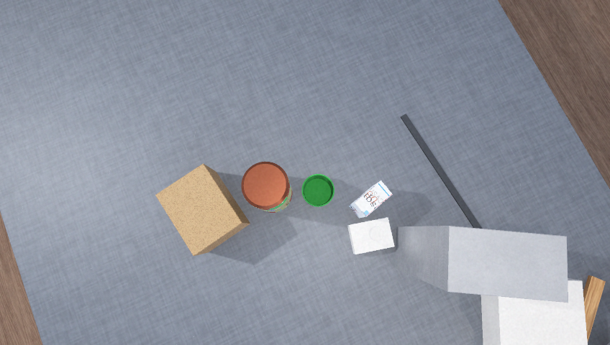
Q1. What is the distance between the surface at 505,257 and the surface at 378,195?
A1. 19 centimeters

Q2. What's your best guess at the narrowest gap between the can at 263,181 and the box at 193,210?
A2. 3 centimeters

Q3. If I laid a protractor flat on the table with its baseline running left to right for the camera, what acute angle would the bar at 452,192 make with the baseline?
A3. 59°

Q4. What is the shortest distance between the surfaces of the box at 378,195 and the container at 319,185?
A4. 3 centimeters

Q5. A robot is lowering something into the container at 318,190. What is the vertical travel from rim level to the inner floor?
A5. 3 centimeters

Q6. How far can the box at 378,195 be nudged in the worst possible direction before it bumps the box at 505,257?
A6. 5 centimeters

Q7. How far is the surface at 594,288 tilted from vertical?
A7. 90°

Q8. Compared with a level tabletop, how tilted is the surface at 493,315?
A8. 90°

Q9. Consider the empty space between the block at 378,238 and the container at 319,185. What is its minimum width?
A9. 5 centimeters

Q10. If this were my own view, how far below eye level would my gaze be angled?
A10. 81°

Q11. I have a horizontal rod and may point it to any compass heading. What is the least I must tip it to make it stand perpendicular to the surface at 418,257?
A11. 0°

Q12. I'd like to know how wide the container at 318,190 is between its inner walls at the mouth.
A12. 5 centimeters

